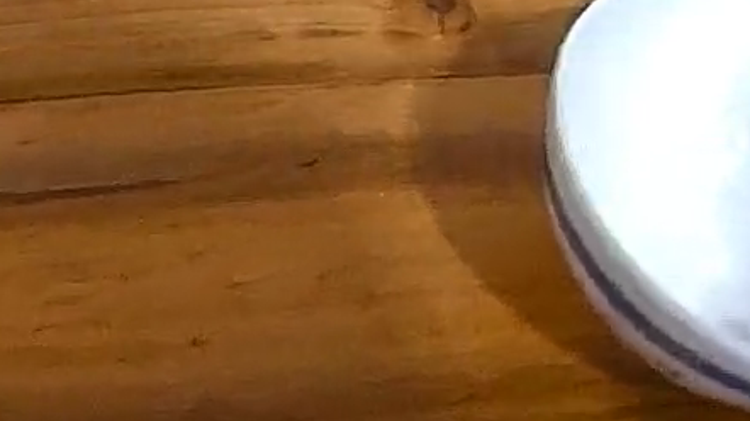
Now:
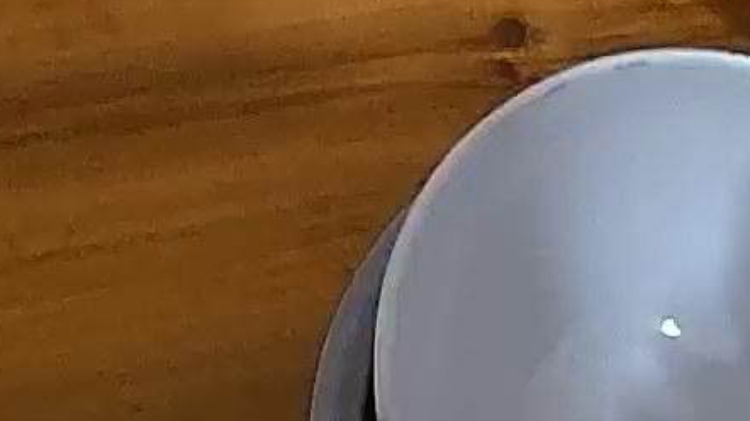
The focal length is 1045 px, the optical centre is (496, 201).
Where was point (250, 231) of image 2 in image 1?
out of view
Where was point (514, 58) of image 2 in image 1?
out of view
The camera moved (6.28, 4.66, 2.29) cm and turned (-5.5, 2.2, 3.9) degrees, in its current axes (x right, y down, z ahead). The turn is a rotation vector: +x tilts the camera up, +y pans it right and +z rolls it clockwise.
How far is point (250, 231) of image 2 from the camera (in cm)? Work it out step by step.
Match in image 1: out of view, so can't triangulate
Estimated depth ≈ 20.4 cm
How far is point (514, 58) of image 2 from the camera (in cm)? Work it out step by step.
Match in image 1: out of view, so can't triangulate
Estimated depth ≈ 24.1 cm
